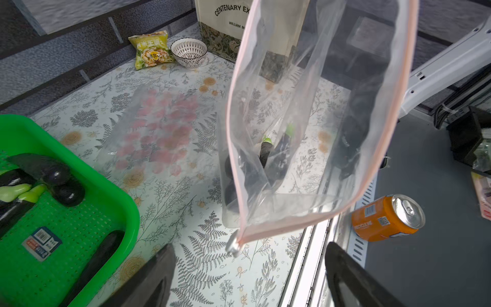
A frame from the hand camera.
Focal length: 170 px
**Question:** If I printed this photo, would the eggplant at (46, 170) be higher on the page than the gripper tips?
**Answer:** yes

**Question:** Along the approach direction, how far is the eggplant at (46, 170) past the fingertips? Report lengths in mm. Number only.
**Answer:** 183

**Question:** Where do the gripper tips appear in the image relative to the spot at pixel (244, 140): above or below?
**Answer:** below

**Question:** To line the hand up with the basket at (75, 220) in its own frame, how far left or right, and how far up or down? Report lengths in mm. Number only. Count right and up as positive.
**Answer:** -327, -167

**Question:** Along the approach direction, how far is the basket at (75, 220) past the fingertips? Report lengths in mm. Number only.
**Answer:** 175

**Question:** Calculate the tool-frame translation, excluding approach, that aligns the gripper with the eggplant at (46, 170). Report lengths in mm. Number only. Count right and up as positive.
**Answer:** -337, -67

